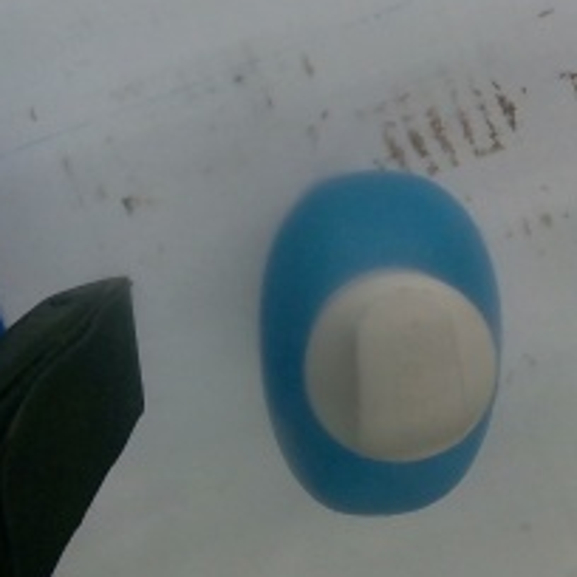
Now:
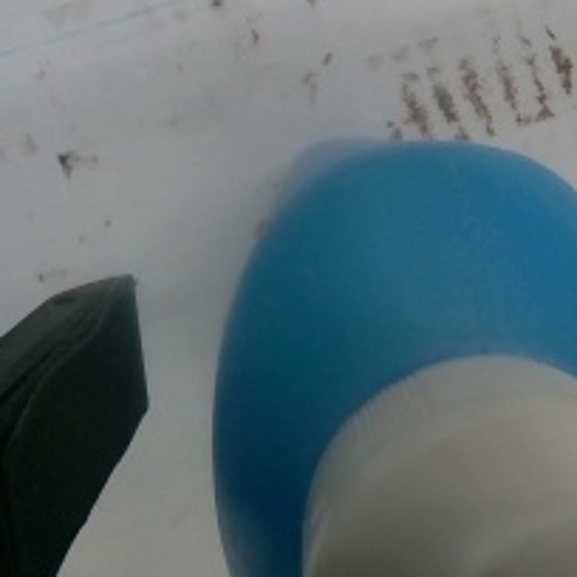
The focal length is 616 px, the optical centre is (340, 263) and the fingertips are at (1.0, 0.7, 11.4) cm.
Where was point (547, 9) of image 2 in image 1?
[491, 67]
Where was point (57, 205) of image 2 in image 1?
[122, 237]
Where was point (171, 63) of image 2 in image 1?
[205, 125]
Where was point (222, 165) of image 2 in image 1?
[247, 200]
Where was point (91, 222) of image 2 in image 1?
[148, 249]
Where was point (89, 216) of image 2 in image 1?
[146, 244]
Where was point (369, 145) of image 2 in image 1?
[347, 176]
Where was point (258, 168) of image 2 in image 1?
[275, 201]
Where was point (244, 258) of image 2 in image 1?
[262, 272]
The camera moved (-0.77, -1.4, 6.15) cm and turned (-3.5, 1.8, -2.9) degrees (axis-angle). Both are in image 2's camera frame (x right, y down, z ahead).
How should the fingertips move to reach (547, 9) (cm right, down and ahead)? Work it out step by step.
In image 1: (491, 67)
Lens distortion: small
Corrected for the turn = (491, 67) rotated by (3.5, -1.8, 2.9) degrees = (484, 34)
Shift in x = 484 - 547 = -63 px
Pixels from centre = 484 - 340 = 144 px
Depth = (focal length × move right - pixels from centre × move ahead) / shift = (616 × (-0.77) - 144 × 6.15) / (-63) = (-474.32 - 885.6) / (-63) = -1359.92 / (-63) = 21.6 cm
Right of the camera = (x - centre x) × depth / focal length = (547 - 340) × 21.6 / 616 = 7.3 cm
Down from the camera = (y - centre y) × depth / focal length = (9 - 263) × 21.6 / 616 = -8.9 cm
Offset = (right, down, depth) - fingertips = (7.3, -8.9, 21.6) - (1.0, 0.7, 11.4) = (6.3, -9.6, 10.2) cm
Would closing now pinch that exact spot? no
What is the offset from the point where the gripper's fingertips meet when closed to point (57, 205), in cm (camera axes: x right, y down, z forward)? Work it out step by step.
In image 1: (122, 237)
Lens distortion: small
Corrected for the turn = (122, 237) rotated by (3.5, -1.8, 2.9) degrees = (101, 187)
Shift in x = 101 - 57 = 44 px
Pixels from centre = 101 - 340 = -239 px
Depth = (focal length × move right - pixels from centre × move ahead) / shift = (616 × (-0.77) - (-239) × 6.15) / 44 = (-474.32 - (-1469.85)) / 44 = 995.53 / 44 = 22.6 cm
Right of the camera = (x - centre x) × depth / focal length = (57 - 340) × 22.6 / 616 = -10.4 cm
Down from the camera = (y - centre y) × depth / focal length = (205 - 263) × 22.6 / 616 = -2.1 cm
Offset = (right, down, depth) - fingertips = (-10.4, -2.1, 22.6) - (1.0, 0.7, 11.4) = (-11.4, -2.8, 11.2) cm
Would closing now pinch that exact spot? no
